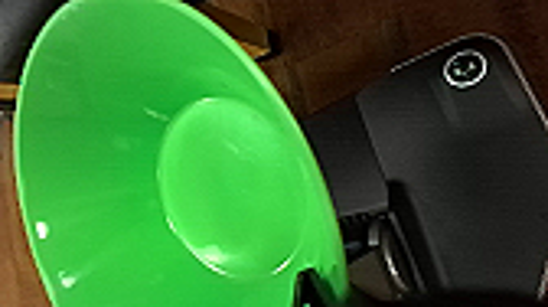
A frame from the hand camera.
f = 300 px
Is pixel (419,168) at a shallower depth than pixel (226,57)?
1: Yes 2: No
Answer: 2
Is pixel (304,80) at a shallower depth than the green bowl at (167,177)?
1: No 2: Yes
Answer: 1
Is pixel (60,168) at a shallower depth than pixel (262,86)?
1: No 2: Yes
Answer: 1
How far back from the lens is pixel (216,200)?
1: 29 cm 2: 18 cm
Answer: 2
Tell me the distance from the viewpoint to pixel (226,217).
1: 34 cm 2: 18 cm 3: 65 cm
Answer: 2
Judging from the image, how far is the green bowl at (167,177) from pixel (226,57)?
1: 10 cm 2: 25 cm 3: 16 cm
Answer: 1
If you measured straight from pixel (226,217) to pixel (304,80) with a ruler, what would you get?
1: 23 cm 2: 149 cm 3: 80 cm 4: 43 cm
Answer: 3
